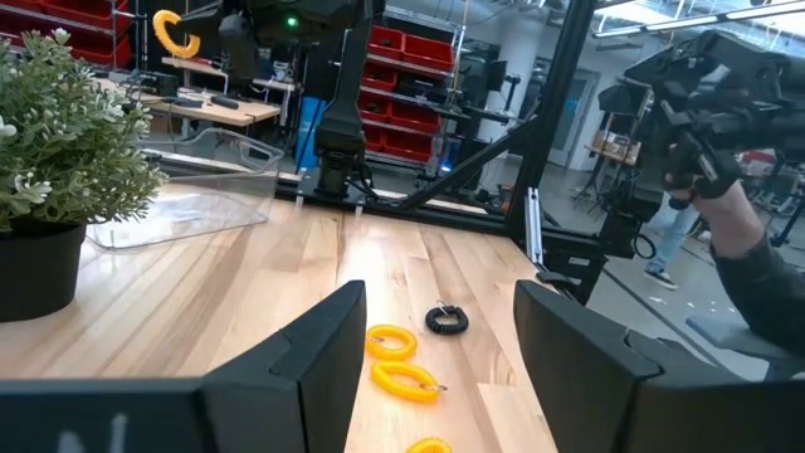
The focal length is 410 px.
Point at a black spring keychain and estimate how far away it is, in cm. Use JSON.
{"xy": [445, 310], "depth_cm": 48.0}
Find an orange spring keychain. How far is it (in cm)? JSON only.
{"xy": [381, 332], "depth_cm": 42.1}
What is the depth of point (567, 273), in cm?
85.8
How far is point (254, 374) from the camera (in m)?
0.060
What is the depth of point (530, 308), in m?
0.093
